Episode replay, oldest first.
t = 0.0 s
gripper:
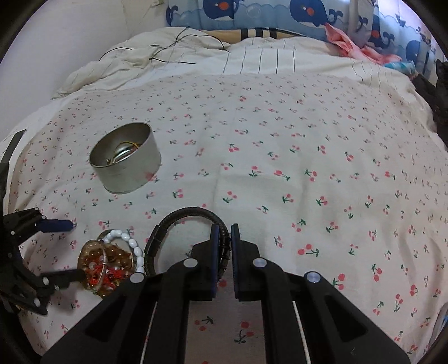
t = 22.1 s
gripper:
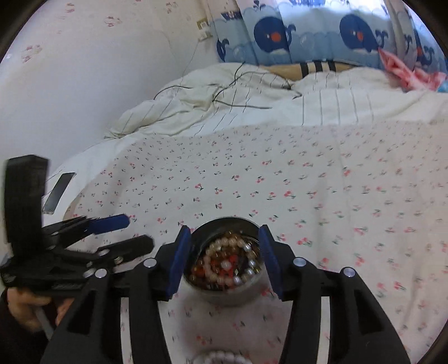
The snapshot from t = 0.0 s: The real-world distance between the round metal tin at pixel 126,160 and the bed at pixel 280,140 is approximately 0.191 m.
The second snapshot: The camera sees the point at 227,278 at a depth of 0.154 m.
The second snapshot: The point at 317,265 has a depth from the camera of 0.155 m.
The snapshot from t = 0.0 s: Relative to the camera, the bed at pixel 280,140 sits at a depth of 0.211 m.
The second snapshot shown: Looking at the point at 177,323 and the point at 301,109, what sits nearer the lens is the point at 177,323.
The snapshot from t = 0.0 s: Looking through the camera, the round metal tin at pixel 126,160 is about 0.170 m away.
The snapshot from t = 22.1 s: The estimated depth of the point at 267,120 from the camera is 0.461 m.
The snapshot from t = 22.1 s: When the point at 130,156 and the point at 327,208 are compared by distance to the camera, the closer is the point at 327,208.
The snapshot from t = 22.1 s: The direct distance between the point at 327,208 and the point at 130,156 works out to 0.505 m.
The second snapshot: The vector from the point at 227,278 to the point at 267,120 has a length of 0.437 m.
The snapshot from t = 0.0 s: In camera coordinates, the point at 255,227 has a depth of 0.145 m.
